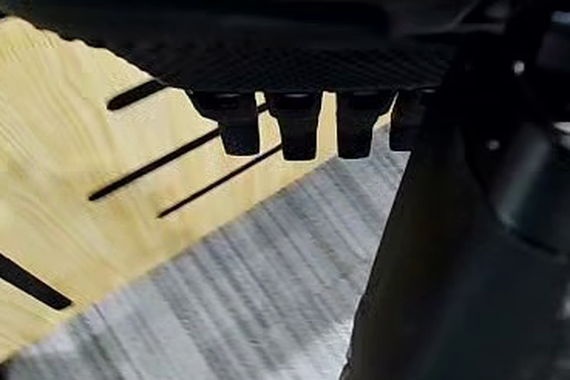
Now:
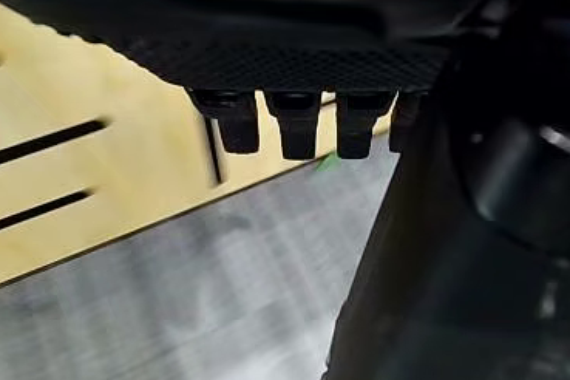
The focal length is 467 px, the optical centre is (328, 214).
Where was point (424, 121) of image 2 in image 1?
on the gripper
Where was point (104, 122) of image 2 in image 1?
hidden
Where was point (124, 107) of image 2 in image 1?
hidden
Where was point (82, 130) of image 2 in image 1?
hidden
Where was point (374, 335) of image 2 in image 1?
on the gripper
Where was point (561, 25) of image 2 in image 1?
on the gripper
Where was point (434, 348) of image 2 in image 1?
on the gripper
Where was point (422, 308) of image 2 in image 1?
on the gripper
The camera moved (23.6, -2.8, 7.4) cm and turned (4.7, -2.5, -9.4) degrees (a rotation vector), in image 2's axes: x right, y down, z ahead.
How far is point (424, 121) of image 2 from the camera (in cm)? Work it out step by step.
Same point in image 1: it moves with the camera, so can't triangulate
Depth ~ 6.1 cm
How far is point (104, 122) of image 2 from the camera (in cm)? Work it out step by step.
Same point in image 1: hidden, so can't triangulate
Depth ~ 38.3 cm
